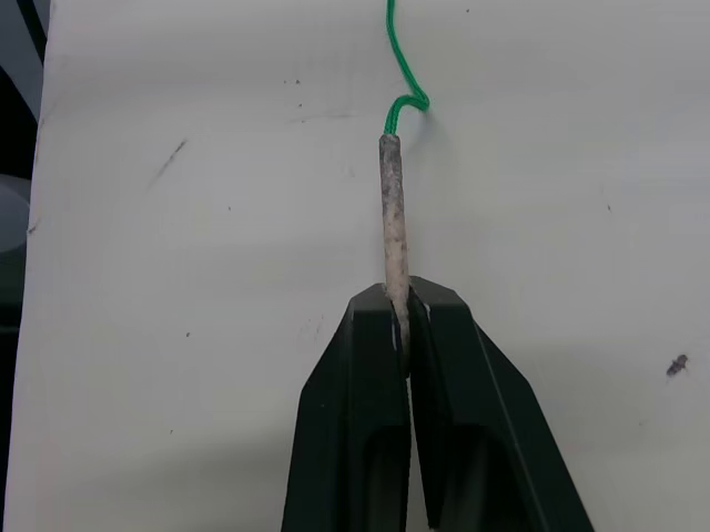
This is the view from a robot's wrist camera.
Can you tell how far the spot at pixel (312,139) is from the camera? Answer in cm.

13.3

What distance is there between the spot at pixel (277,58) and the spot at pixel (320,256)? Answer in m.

0.076

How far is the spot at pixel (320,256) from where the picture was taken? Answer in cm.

11.7

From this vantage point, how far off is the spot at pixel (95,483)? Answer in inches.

3.9

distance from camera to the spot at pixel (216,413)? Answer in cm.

10.3

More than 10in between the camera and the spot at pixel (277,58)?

No.

